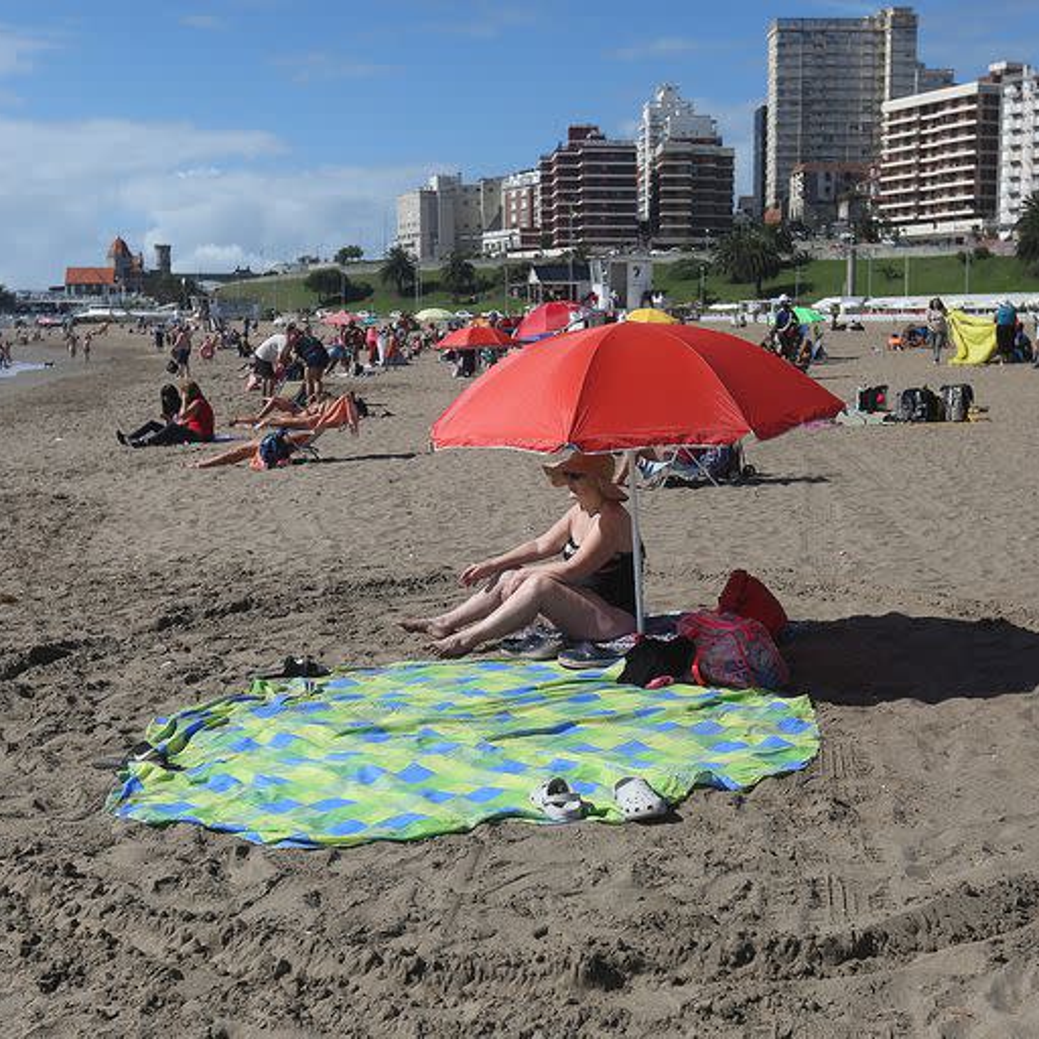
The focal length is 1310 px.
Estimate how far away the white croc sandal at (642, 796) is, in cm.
446.5
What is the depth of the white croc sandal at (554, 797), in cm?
448.0
